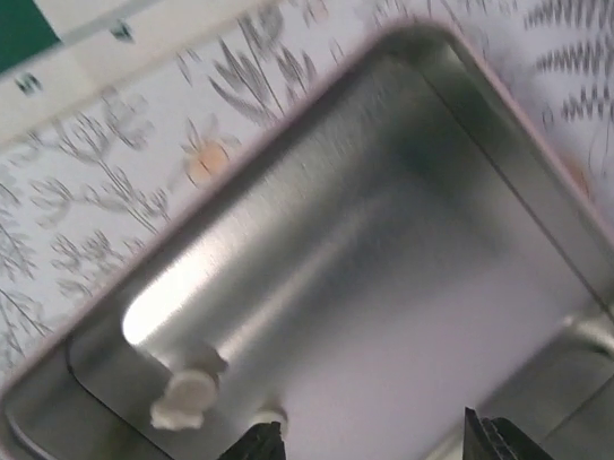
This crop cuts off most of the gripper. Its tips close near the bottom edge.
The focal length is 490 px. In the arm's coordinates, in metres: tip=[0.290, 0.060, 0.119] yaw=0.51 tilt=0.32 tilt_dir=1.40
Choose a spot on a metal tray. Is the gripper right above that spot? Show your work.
Metal tray: pixel (398, 285)
Spot straight below the gripper: (334, 306)
Error right in the image ≈ 0.028 m
Error up in the image ≈ 0.009 m
Image right, in the arm's axes = (cos(yaw), sin(yaw)) = (cos(0.51), sin(0.51)) = (0.873, 0.488)
Image up, in the arm's axes = (-sin(yaw), cos(yaw)) = (-0.488, 0.873)
Move = error right × image right + error up × image up = 0.028 × (0.873, 0.488) + 0.009 × (-0.488, 0.873) = (0.020, 0.022) m
New position = tip + move = (0.290, 0.060) + (0.020, 0.022) = (0.310, 0.082) m
Length of the move = √(0.020² + 0.022²) = 0.030 m
Lined up (within 0.02 m)? 0.030 ≥ 0.02, so no
